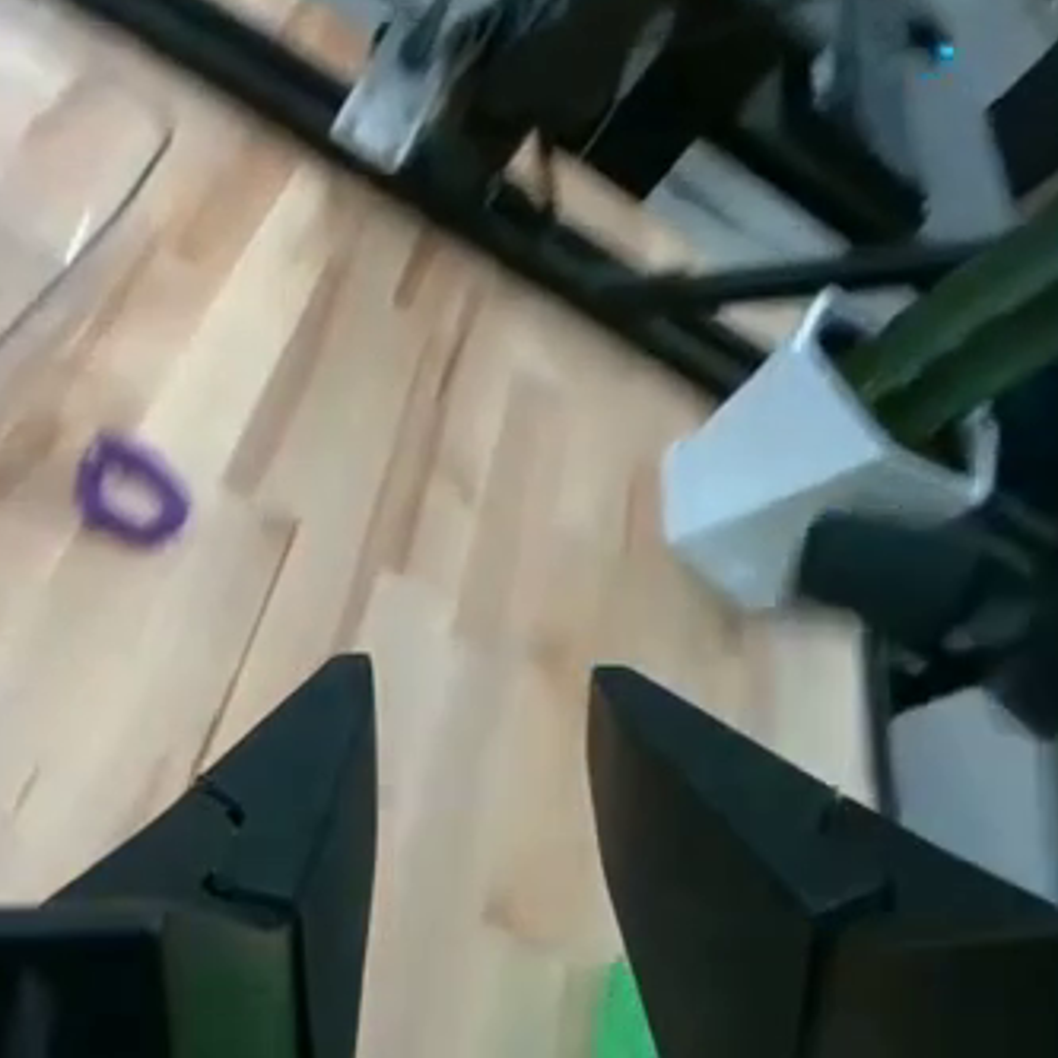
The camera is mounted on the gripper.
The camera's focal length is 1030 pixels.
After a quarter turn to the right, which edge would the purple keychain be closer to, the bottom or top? Top.
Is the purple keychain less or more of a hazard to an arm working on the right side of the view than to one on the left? Less.
